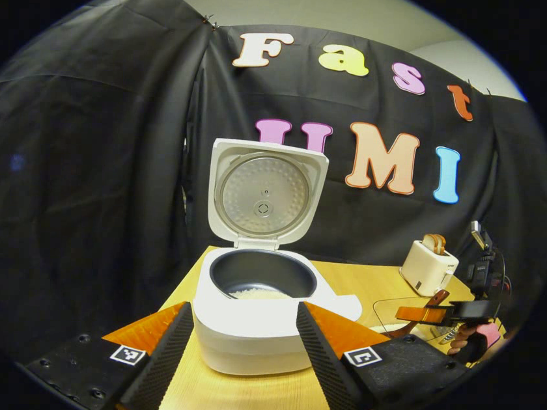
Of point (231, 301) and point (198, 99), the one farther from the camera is point (198, 99).
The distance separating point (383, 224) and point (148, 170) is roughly 92 centimetres.
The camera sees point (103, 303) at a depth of 43 centimetres.
